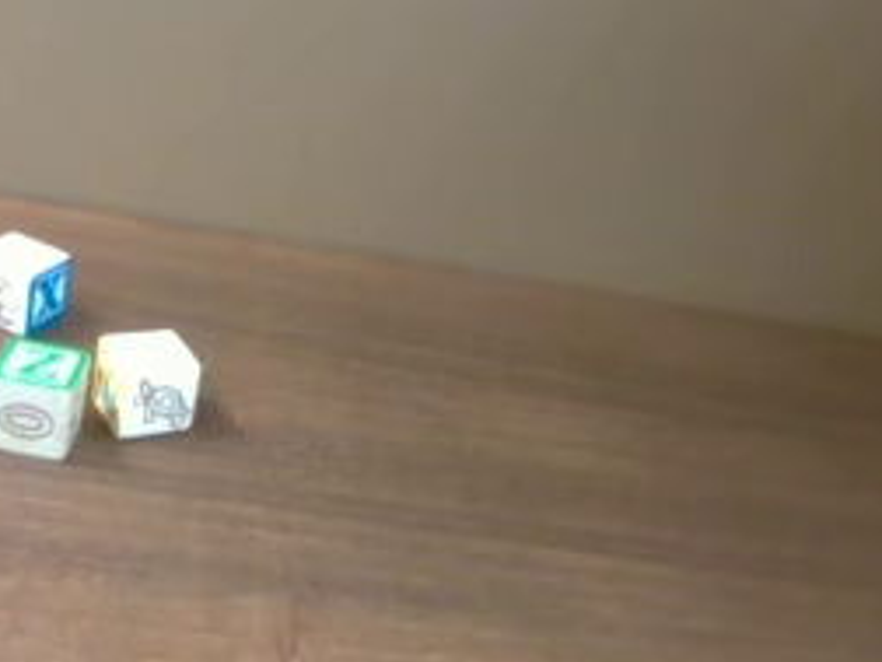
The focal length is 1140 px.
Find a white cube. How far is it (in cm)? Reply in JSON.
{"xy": [148, 369], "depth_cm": 42.8}
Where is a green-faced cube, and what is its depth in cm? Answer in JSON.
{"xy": [40, 373], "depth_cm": 40.3}
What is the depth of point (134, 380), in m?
0.424
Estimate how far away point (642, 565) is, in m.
0.444
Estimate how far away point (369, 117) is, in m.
0.617
